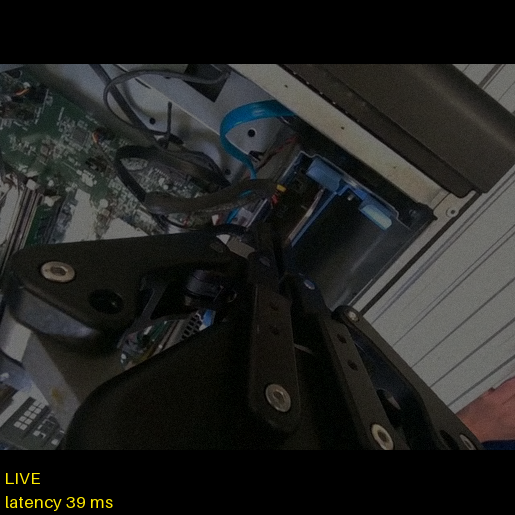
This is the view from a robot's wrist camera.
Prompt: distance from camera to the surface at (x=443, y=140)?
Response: 0.129 metres.

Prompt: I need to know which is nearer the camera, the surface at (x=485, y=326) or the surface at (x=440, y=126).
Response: The surface at (x=440, y=126).

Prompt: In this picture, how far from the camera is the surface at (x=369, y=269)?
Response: 0.177 metres.

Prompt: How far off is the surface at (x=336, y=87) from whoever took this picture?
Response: 0.125 metres.

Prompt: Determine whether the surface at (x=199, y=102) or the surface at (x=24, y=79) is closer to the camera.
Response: The surface at (x=199, y=102).

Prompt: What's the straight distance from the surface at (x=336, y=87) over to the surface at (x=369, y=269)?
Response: 0.095 metres.

